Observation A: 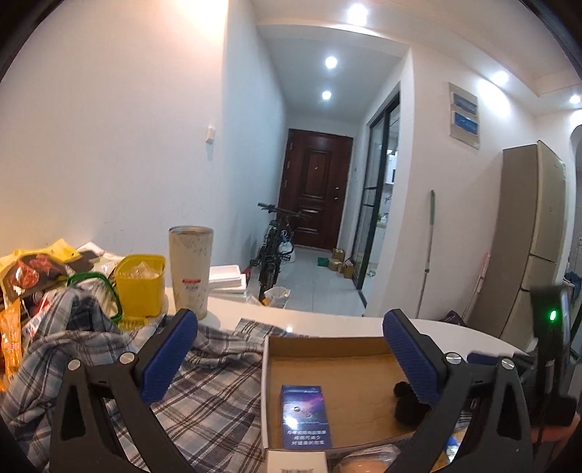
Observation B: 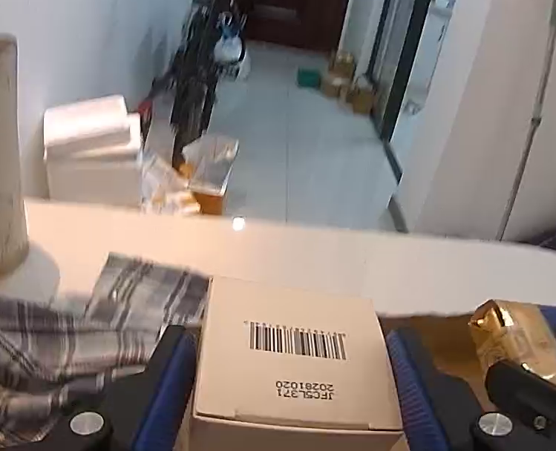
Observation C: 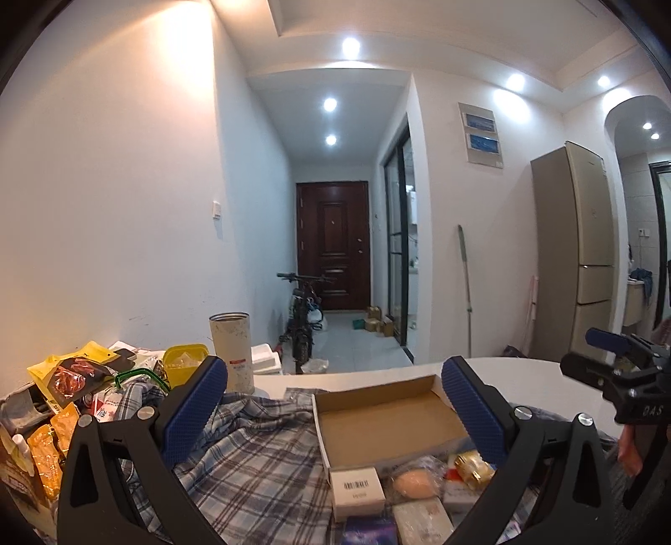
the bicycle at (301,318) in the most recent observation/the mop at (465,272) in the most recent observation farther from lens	bicycle
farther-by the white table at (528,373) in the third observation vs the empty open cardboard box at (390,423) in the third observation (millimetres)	98
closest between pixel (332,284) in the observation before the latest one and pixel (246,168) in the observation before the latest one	pixel (332,284) in the observation before the latest one
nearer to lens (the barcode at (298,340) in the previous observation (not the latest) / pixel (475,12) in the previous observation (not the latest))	barcode at (298,340) in the previous observation (not the latest)
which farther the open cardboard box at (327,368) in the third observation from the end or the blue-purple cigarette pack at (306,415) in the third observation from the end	open cardboard box
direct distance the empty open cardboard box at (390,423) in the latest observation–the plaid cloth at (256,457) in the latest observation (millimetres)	220
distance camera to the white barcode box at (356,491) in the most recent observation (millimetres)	202
